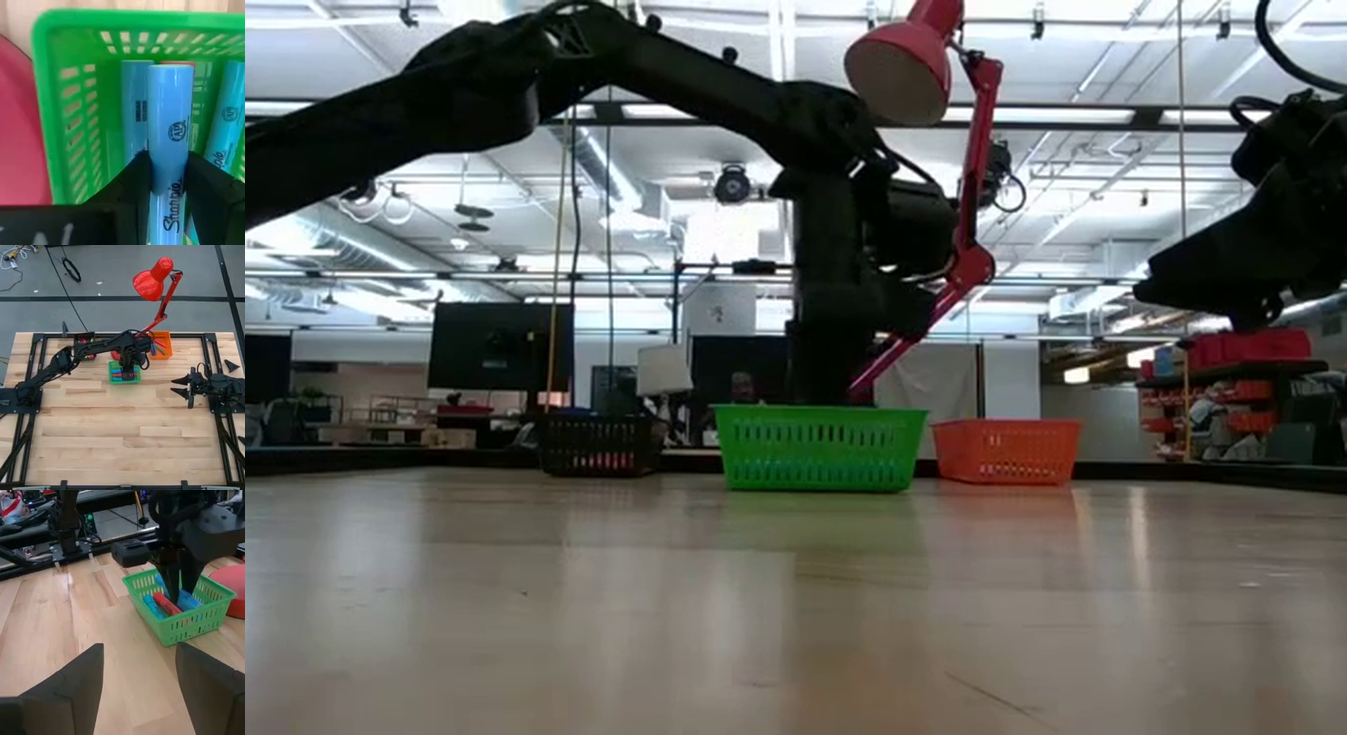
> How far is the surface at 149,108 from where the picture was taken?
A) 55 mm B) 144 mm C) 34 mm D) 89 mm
D) 89 mm
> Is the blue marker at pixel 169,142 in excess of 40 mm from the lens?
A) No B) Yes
B) Yes
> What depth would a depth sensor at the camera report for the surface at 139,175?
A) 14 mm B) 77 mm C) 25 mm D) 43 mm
B) 77 mm
